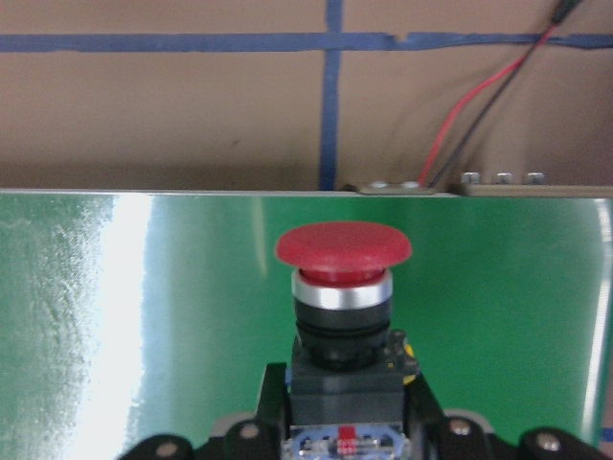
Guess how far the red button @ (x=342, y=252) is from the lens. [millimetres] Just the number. 131
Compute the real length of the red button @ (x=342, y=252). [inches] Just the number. 1.6
